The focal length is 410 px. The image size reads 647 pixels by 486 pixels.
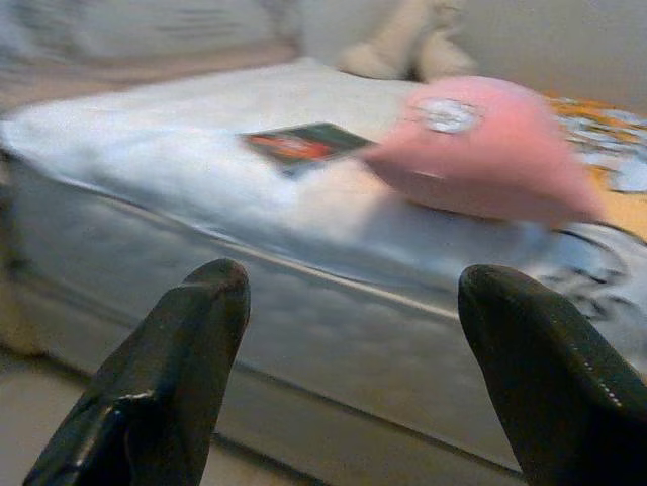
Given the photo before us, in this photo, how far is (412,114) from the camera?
49.8 centimetres

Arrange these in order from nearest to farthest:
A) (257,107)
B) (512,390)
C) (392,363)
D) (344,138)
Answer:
(512,390) → (392,363) → (344,138) → (257,107)

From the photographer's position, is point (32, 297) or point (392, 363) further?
point (32, 297)

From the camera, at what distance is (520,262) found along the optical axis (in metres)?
0.49

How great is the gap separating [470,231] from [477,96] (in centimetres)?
17.1

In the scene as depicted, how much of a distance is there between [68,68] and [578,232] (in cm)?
97.1

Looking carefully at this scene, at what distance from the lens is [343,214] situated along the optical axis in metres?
0.55

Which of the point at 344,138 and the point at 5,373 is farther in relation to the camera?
the point at 5,373

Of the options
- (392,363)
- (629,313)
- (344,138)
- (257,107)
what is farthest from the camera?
(257,107)

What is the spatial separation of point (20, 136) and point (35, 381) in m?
0.55

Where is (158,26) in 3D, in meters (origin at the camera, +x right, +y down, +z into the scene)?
(-0.414, -0.530, 1.017)

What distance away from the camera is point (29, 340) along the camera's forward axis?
0.92 m

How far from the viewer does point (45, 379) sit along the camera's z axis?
0.90m

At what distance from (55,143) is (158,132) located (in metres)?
0.16

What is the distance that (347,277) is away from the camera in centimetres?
54.3

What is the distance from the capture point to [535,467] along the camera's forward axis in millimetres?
72

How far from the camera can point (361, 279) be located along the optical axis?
0.54 m

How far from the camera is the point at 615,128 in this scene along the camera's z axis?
3.411 ft

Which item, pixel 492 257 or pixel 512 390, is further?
pixel 492 257

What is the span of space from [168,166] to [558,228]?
544 mm

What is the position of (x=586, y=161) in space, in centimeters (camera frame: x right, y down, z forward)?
(49.9, -14.6, 76.9)

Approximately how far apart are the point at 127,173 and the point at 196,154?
0.351ft

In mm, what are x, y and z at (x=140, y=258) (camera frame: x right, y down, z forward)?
(-295, 32, 654)
